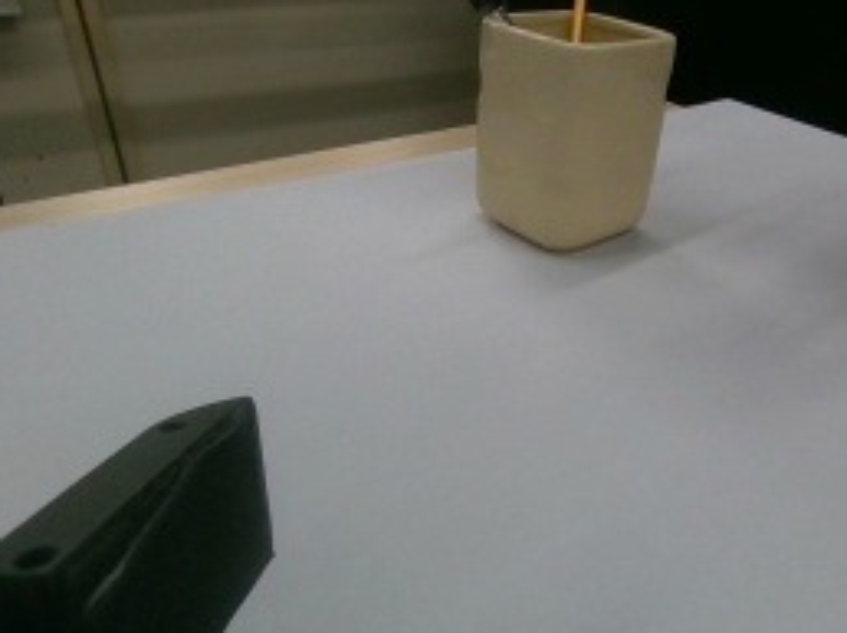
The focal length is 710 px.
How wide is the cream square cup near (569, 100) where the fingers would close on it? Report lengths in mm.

About 100 millimetres across.

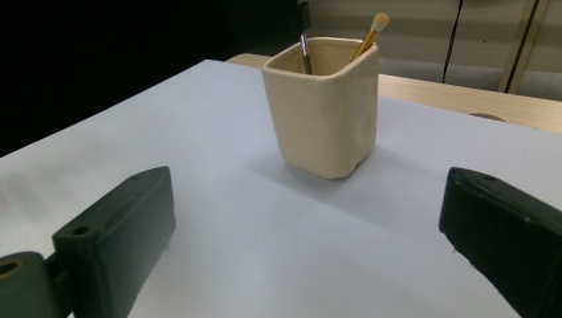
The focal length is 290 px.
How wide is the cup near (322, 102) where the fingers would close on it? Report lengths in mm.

About 99 millimetres across.

